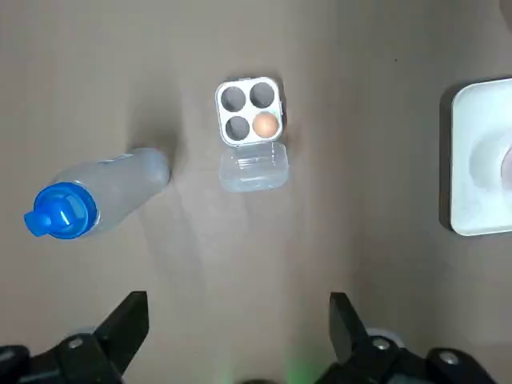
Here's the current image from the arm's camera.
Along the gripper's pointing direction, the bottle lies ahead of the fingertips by 187 millimetres.
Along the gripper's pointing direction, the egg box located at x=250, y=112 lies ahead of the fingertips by 369 millimetres.
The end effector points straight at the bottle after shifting 174 millimetres left and 26 millimetres up.
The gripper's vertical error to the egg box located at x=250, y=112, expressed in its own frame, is 142 millimetres up.
